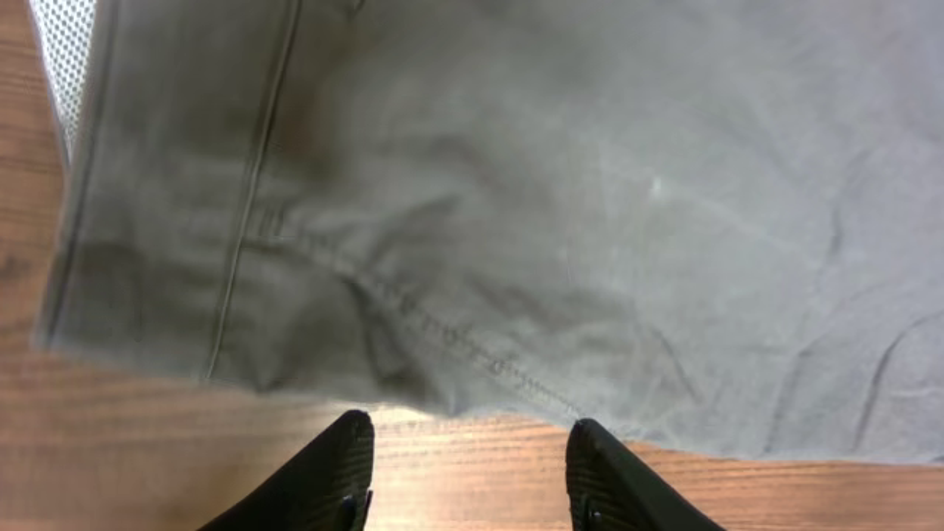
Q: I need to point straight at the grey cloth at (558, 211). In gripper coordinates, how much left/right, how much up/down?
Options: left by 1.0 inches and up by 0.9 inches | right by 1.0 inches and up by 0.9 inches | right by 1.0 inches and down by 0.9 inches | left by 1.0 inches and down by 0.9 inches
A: right by 1.0 inches and up by 0.9 inches
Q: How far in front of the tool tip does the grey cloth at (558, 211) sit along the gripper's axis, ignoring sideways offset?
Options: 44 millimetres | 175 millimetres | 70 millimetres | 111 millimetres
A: 70 millimetres
